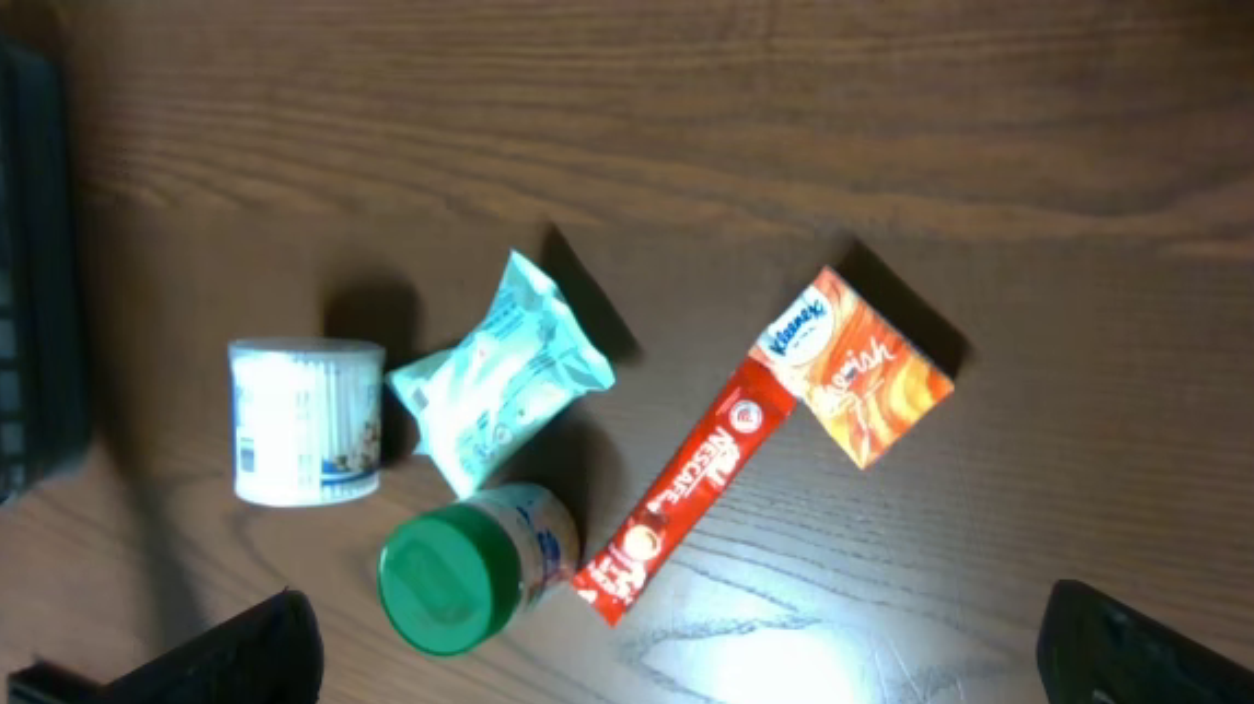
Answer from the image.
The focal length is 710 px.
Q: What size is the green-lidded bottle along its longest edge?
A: 97mm.
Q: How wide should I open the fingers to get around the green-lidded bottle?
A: 59mm.
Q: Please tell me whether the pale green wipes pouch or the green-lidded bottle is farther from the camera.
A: The pale green wipes pouch.
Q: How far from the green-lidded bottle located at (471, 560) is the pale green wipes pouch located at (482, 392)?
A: 92mm.
